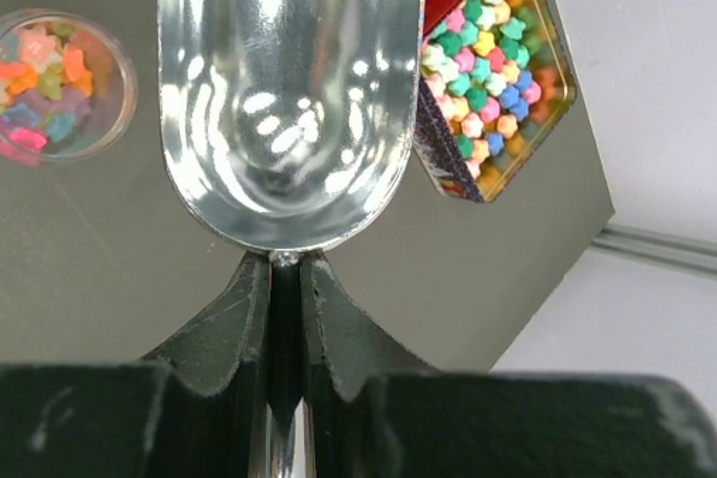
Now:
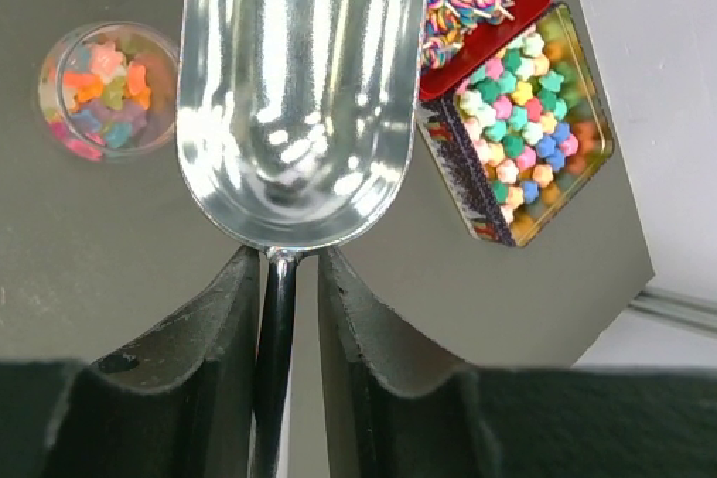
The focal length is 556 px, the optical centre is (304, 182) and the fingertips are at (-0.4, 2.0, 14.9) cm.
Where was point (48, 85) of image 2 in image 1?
out of view
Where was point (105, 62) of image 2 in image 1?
[36, 49]
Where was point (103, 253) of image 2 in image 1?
[59, 252]
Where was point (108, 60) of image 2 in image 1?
[39, 46]
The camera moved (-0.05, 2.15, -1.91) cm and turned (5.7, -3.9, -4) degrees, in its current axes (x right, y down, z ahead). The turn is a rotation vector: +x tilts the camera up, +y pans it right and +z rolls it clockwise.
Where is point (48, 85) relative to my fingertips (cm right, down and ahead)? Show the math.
In image 1: out of view, so can't triangulate
Depth by eye ≈ 33.6 cm
Right of the camera = (x - centre x) * depth / focal length = (48 - 304) * 33.6 / 556 = -15.5 cm
Down from the camera = (y - centre y) * depth / focal length = (85 - 182) * 33.6 / 556 = -5.9 cm
Offset = (right, down, depth) - fingertips = (-15.5, -5.9, 33.6) - (-0.4, 2.0, 14.9) = (-15.1, -7.9, 18.7) cm
Between the fingers? no
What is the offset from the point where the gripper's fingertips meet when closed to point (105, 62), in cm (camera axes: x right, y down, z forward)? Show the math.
In image 1: (36, 49)
Lens distortion: small
Corrected for the turn = (36, 49) rotated by (-5.7, 3.9, 4) degrees = (93, 93)
Parallax in y = 93 - 62 = 31 px
Pixels from centre = 93 - 182 = -89 px
Depth = (focal length * move down - pixels from centre * move ahead) / parallax = (556 * 2.15 - (-89) * (-1.91)) / 31 = (1195.4 - 169.99) / 31 = 1025.41 / 31 = 33.1 cm
Right of the camera = (x - centre x) * depth / focal length = (105 - 304) * 33.1 / 556 = -11.8 cm
Down from the camera = (y - centre y) * depth / focal length = (62 - 182) * 33.1 / 556 = -7.1 cm
Offset = (right, down, depth) - fingertips = (-11.8, -7.1, 33.1) - (-0.4, 2.0, 14.9) = (-11.4, -9.1, 18.2) cm
Between the fingers? no
